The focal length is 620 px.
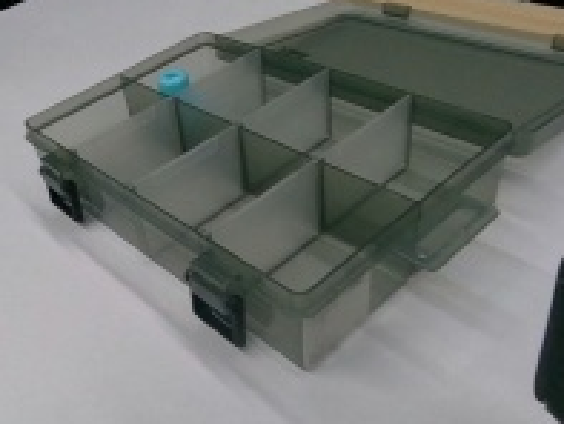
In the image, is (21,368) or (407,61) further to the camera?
(407,61)

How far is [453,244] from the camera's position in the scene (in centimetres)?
22.9

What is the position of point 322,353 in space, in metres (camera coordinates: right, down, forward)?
(0.014, 0.052, 0.233)

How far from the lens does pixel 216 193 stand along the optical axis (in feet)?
0.979

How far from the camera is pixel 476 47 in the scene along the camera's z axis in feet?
1.292

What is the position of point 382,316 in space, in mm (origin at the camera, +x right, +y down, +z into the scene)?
(37, 40, 250)

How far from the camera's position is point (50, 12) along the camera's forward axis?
55.7cm

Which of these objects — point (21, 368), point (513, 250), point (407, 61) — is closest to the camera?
point (21, 368)

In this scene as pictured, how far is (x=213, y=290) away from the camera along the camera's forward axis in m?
0.226

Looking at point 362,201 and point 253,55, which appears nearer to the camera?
point 362,201

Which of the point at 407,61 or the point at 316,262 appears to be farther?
the point at 407,61

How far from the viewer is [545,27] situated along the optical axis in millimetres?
462

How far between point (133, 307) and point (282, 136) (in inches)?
4.60

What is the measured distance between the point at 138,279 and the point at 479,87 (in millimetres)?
214

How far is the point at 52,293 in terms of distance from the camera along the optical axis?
271mm

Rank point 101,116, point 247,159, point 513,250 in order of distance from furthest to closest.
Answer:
1. point 101,116
2. point 247,159
3. point 513,250

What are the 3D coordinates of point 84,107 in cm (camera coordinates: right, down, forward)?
(-11.0, -5.9, 33.5)

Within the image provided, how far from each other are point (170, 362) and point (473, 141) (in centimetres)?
15.8

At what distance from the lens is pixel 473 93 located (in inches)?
14.09

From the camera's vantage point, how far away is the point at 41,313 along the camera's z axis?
262mm

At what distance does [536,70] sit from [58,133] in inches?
10.32

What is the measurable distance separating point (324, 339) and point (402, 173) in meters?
0.118

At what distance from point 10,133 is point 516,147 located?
0.977ft
